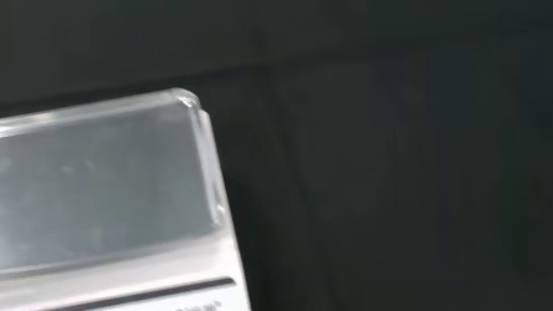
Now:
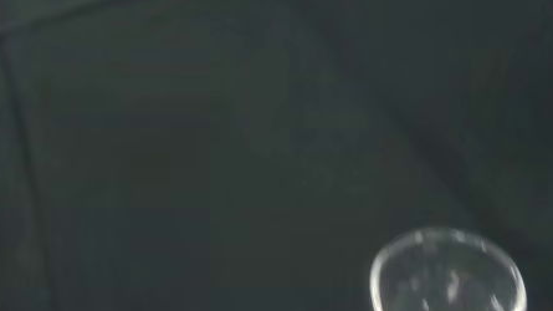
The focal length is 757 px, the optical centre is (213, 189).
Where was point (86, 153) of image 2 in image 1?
[338, 161]
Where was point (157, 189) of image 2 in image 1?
[396, 197]
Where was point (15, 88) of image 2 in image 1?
[276, 102]
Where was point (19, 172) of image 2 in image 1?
[287, 166]
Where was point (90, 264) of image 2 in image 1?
[350, 242]
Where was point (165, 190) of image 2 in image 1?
[403, 199]
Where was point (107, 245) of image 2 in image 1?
[362, 231]
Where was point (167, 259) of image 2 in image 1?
[408, 248]
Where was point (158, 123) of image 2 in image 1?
[393, 148]
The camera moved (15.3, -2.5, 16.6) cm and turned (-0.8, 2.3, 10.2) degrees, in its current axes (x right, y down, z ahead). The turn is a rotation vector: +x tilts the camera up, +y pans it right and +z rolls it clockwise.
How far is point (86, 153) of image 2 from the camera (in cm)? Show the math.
In image 1: (338, 161)
Lens distortion: small
Corrected for the turn = (338, 161) rotated by (0.8, -2.3, -10.2) degrees = (299, 132)
Shift in x = 299 - 86 = 213 px
Pixels from centre = 299 - 213 = 86 px
Depth = (focal length * move right - pixels from centre * move ahead) / shift = (757 * 15.3 - 86 * 16.6) / 213 = (11582.1 - 1427.6) / 213 = 10154.5 / 213 = 47.7 cm
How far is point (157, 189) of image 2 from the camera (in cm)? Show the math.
In image 1: (396, 197)
Lens distortion: small
Corrected for the turn = (396, 197) rotated by (0.8, -2.3, -10.2) degrees = (362, 157)
Shift in x = 362 - 157 = 205 px
Pixels from centre = 362 - 213 = 149 px
Depth = (focal length * move right - pixels from centre * move ahead) / shift = (757 * 15.3 - 149 * 16.6) / 205 = (11582.1 - 2473.4) / 205 = 9108.7 / 205 = 44.4 cm
